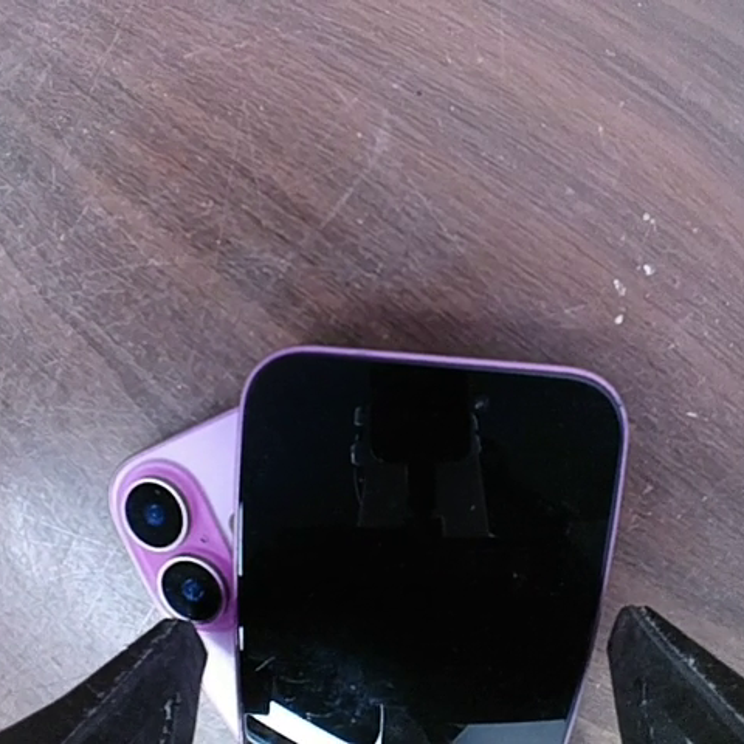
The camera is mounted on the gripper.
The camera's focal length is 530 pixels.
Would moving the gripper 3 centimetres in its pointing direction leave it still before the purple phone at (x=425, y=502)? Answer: nope
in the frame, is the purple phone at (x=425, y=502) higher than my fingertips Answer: yep
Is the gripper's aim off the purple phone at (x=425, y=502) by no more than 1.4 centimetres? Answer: nope
